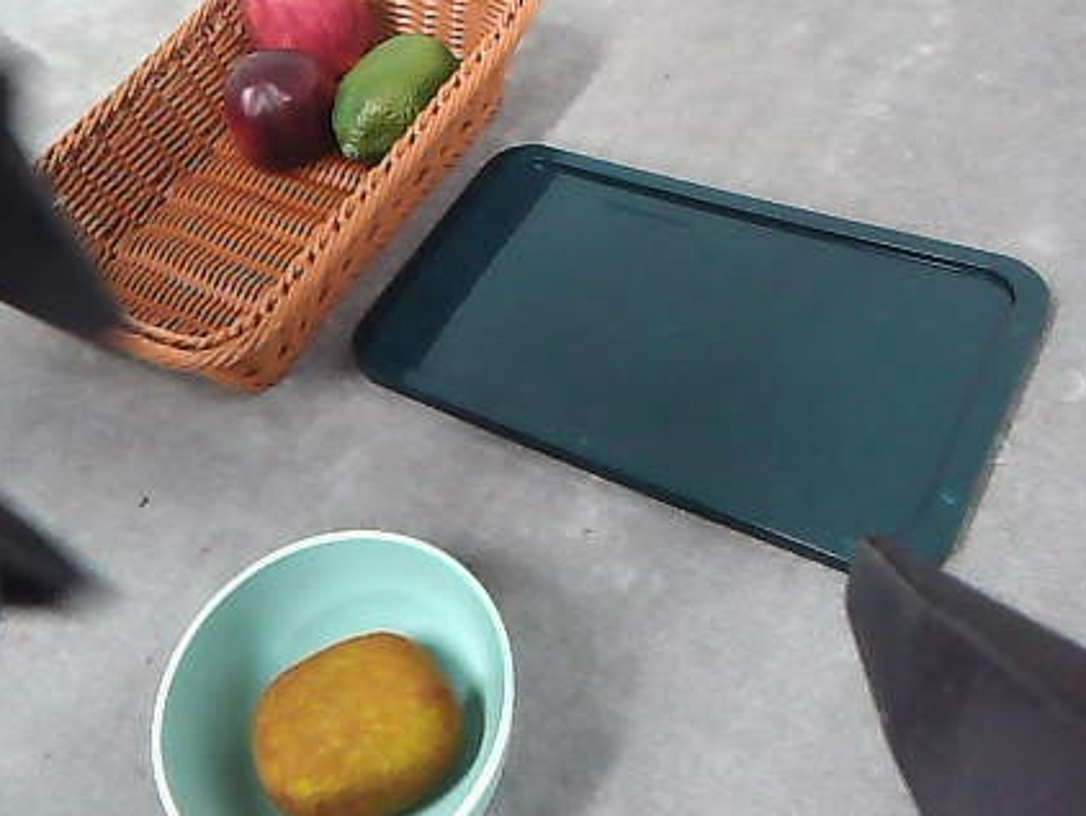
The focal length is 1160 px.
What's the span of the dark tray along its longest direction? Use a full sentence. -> At its longest, the dark tray measures roughly 27.1 cm.
